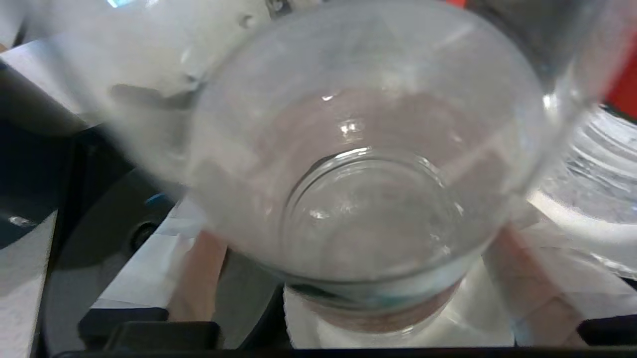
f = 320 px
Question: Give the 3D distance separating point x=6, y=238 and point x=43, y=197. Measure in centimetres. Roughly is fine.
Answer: 4

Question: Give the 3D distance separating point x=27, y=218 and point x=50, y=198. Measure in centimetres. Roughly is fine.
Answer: 2

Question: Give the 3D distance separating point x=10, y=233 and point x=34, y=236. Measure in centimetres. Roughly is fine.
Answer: 2

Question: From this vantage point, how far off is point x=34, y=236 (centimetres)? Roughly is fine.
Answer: 27

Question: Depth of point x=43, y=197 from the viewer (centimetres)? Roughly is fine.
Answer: 26

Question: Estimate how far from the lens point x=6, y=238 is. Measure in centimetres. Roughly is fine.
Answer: 25

